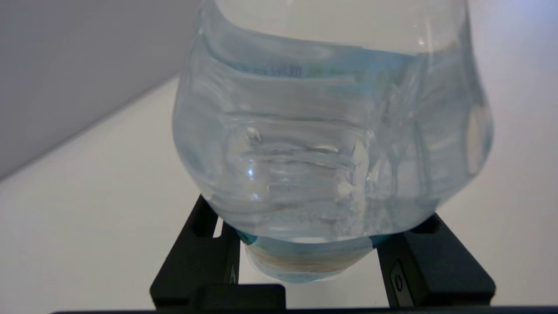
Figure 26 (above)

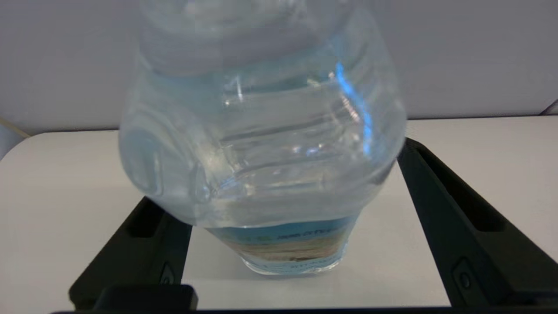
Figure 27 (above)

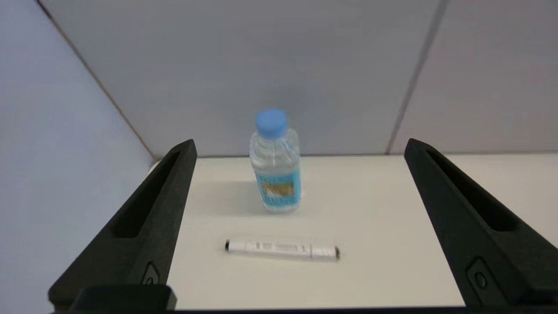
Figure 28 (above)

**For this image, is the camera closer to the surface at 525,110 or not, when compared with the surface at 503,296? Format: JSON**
{"value": false}

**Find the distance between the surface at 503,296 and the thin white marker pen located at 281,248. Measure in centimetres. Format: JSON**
{"value_cm": 33.1}

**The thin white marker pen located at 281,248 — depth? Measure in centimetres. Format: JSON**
{"value_cm": 38.2}

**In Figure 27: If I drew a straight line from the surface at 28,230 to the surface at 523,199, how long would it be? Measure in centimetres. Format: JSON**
{"value_cm": 32.6}

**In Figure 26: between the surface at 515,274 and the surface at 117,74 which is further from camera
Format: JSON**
{"value": "surface at 117,74"}

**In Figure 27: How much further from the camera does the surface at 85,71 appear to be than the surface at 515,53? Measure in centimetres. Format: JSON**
{"value_cm": 2.4}

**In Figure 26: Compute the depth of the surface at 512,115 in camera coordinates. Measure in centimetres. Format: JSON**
{"value_cm": 30.3}

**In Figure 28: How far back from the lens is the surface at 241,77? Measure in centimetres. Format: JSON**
{"value_cm": 35.8}

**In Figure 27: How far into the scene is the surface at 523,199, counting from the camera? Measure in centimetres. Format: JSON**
{"value_cm": 17.1}

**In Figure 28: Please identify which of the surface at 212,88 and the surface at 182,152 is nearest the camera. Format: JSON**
{"value": "surface at 182,152"}

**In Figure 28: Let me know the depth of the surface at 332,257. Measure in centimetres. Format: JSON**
{"value_cm": 37.3}

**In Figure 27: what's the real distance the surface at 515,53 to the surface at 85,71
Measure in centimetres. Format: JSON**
{"value_cm": 25.7}

